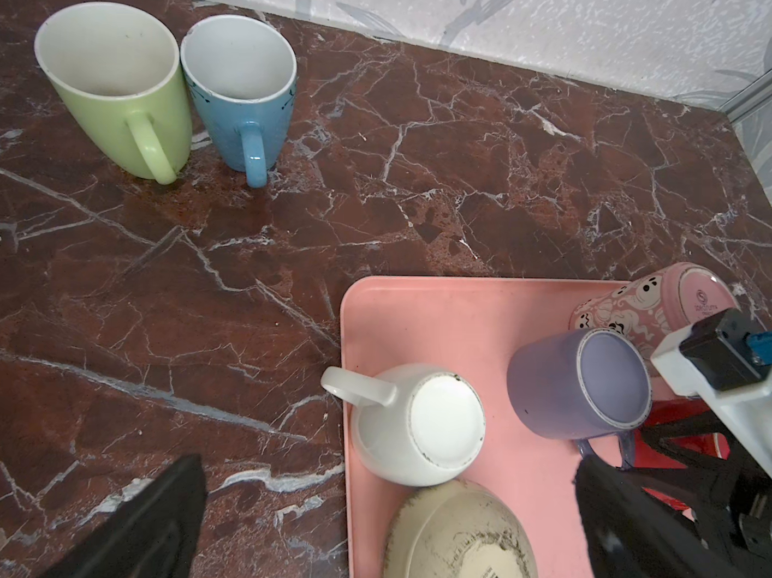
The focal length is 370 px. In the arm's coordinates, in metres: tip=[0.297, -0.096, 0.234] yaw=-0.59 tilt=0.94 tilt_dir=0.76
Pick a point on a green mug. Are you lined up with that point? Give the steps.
Green mug: at (107, 50)
Going straight down, the gripper lands at: (310, 461)
Offset right in the picture: about -0.186 m
Offset up in the picture: about 0.265 m
Picture right, in the arm's axes = (cos(yaw), sin(yaw)) = (cos(-0.59), sin(-0.59)) = (0.831, -0.556)
Picture up, in the arm's axes = (-sin(yaw), cos(yaw)) = (0.556, 0.831)
Move = offset right * picture right + offset up * picture up = -0.186 * (0.831, -0.556) + 0.265 * (0.556, 0.831) = (-0.007, 0.324) m
New position = tip + move = (0.297, -0.096) + (-0.007, 0.324) = (0.290, 0.228) m
Length of the move = sqrt((-0.007)^2 + 0.324^2) = 0.324 m
Lined up (within 0.02 m)? 0.324 >= 0.02, so no
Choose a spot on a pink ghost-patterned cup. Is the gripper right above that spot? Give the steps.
Pink ghost-patterned cup: at (671, 299)
Going straight down, the gripper lands at: (310, 461)
Offset right in the picture: about 0.270 m
Offset up in the picture: about 0.112 m
Picture right, in the arm's axes = (cos(yaw), sin(yaw)) = (cos(-0.59), sin(-0.59)) = (0.831, -0.556)
Picture up, in the arm's axes = (-sin(yaw), cos(yaw)) = (0.556, 0.831)
Move = offset right * picture right + offset up * picture up = 0.270 * (0.831, -0.556) + 0.112 * (0.556, 0.831) = (0.287, -0.057) m
New position = tip + move = (0.297, -0.096) + (0.287, -0.057) = (0.584, -0.153) m
Length of the move = sqrt(0.287^2 + (-0.057)^2) = 0.293 m
Lined up (within 0.02 m)? 0.293 >= 0.02, so no
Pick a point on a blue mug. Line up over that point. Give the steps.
Blue mug: at (238, 58)
Going straight down, the gripper lands at: (310, 461)
Offset right in the picture: about -0.097 m
Offset up in the picture: about 0.292 m
Picture right, in the arm's axes = (cos(yaw), sin(yaw)) = (cos(-0.59), sin(-0.59)) = (0.831, -0.556)
Picture up, in the arm's axes = (-sin(yaw), cos(yaw)) = (0.556, 0.831)
Move = offset right * picture right + offset up * picture up = -0.097 * (0.831, -0.556) + 0.292 * (0.556, 0.831) = (0.082, 0.297) m
New position = tip + move = (0.297, -0.096) + (0.082, 0.297) = (0.379, 0.201) m
Length of the move = sqrt(0.082^2 + 0.297^2) = 0.308 m
Lined up before the move (within 0.02 m)? 0.308 >= 0.02, so no
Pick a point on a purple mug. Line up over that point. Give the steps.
Purple mug: at (576, 375)
Going straight down, the gripper lands at: (310, 461)
Offset right in the picture: about 0.190 m
Offset up in the picture: about 0.055 m
Picture right, in the arm's axes = (cos(yaw), sin(yaw)) = (cos(-0.59), sin(-0.59)) = (0.831, -0.556)
Picture up, in the arm's axes = (-sin(yaw), cos(yaw)) = (0.556, 0.831)
Move = offset right * picture right + offset up * picture up = 0.190 * (0.831, -0.556) + 0.055 * (0.556, 0.831) = (0.188, -0.060) m
New position = tip + move = (0.297, -0.096) + (0.188, -0.060) = (0.485, -0.156) m
Length of the move = sqrt(0.188^2 + (-0.060)^2) = 0.197 m
Lined up before the move (within 0.02 m)? 0.197 >= 0.02, so no
